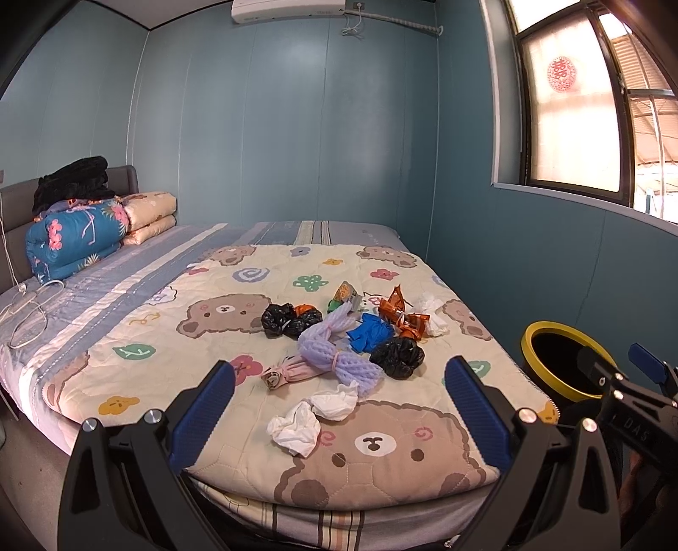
The bear quilt at (178, 352) lies at roughly 41 cm from the camera.
Along the camera's viewing axis, point (323, 158) is 173 cm out.
From where the picture was taken, point (347, 80) is about 147 cm away.
Looking through the camera, point (277, 411) is about 32 cm away.
The additional distance from the camera to point (247, 320), beyond point (134, 404), is 29 cm.
The camera depth at point (417, 447) is 25 cm.
The vector from the bear quilt at (178, 352) to point (347, 80) has a length of 199 cm.
